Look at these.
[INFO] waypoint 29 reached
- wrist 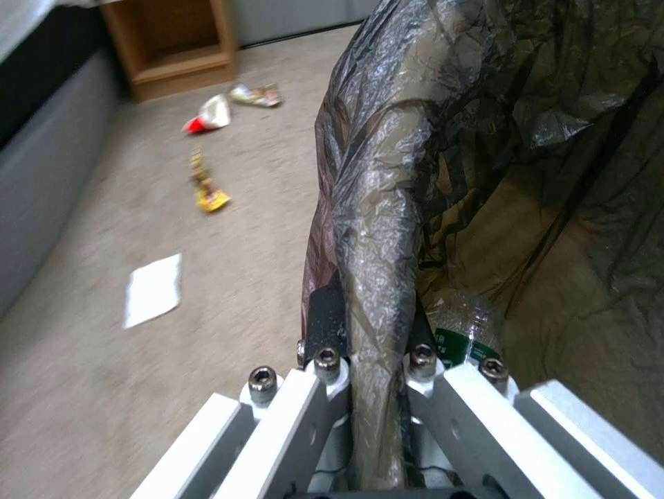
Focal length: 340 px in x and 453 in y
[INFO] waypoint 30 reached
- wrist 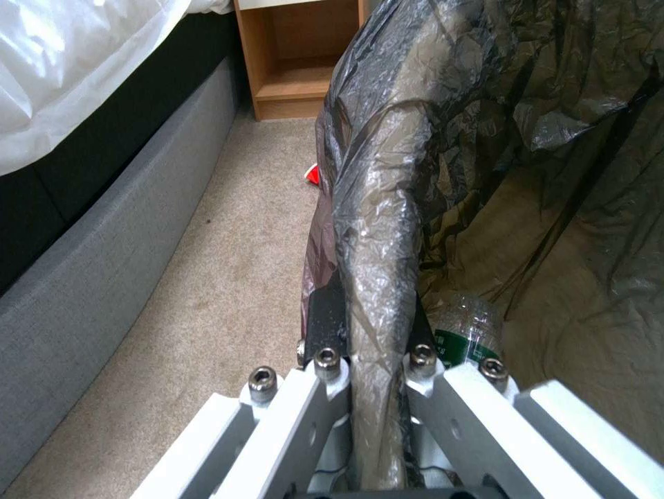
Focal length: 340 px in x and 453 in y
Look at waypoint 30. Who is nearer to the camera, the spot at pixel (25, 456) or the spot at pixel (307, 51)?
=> The spot at pixel (25, 456) is closer.
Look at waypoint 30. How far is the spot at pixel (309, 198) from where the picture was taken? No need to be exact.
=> The camera is 0.8 metres from the spot at pixel (309, 198).
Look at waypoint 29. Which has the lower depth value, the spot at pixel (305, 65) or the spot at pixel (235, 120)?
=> The spot at pixel (235, 120) is closest.
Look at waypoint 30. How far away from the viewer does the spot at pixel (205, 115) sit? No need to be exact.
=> Approximately 0.9 metres.
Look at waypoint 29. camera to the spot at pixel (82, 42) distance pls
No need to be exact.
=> Roughly 1.1 metres from the viewpoint.
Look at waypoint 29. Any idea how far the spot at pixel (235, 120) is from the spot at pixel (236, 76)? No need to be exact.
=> Roughly 0.3 metres in a straight line.
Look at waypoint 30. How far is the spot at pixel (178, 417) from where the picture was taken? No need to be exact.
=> 0.5 metres from the camera.
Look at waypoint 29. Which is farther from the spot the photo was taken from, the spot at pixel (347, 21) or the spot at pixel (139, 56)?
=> I think the spot at pixel (347, 21).
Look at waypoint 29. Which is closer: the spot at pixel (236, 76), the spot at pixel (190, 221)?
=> I'd say the spot at pixel (190, 221).
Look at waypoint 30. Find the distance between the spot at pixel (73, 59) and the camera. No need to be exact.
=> Around 0.5 metres.
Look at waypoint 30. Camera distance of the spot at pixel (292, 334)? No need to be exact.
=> Approximately 0.6 metres.
